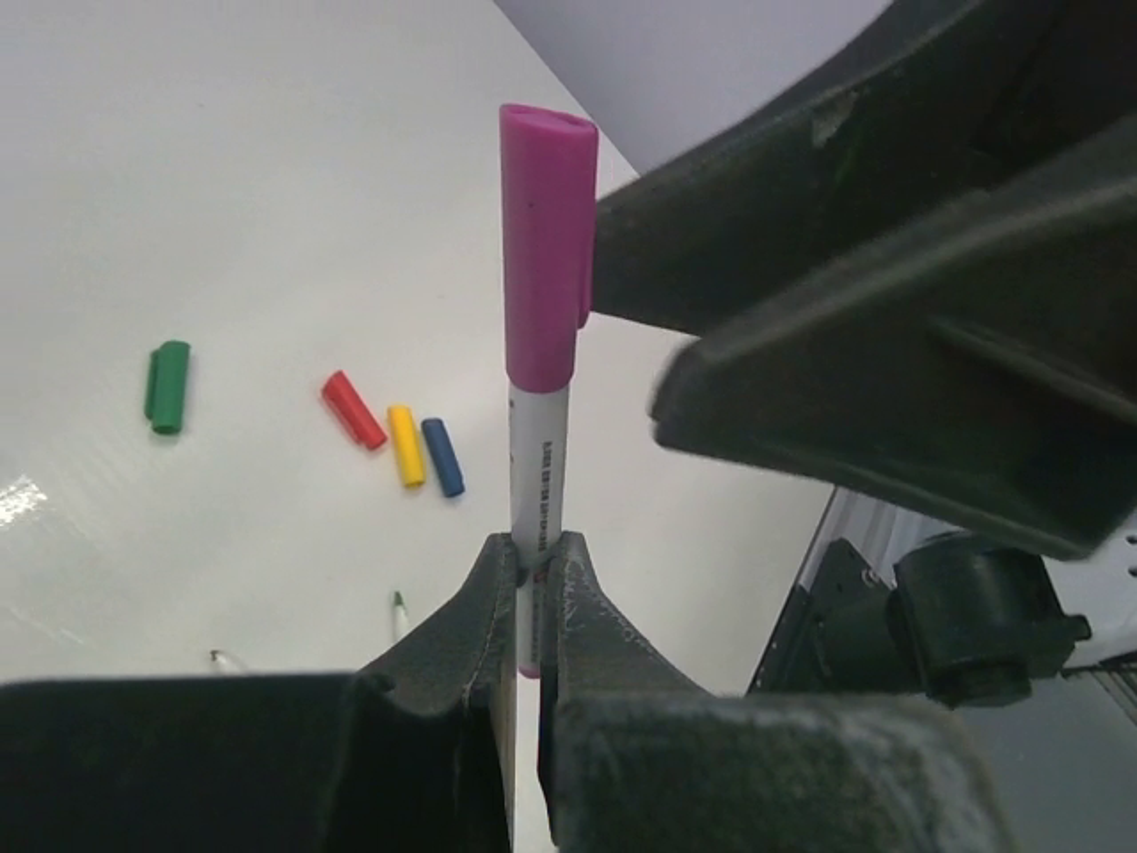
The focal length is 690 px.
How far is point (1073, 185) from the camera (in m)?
0.08
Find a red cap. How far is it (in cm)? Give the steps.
Location: (345, 400)
Opposite edges: (329, 379), (377, 447)
Size in the image = √((377 - 329)² + (447 - 379)²) = 83 px
Real size ≈ 4.0 cm
Distance from the camera = focal length × real size / size in the image = 690 × 4.0 / 83 = 33.3 cm
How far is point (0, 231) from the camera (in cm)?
28.4
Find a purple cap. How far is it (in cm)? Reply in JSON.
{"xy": [551, 146], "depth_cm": 8.3}
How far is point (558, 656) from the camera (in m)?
0.08
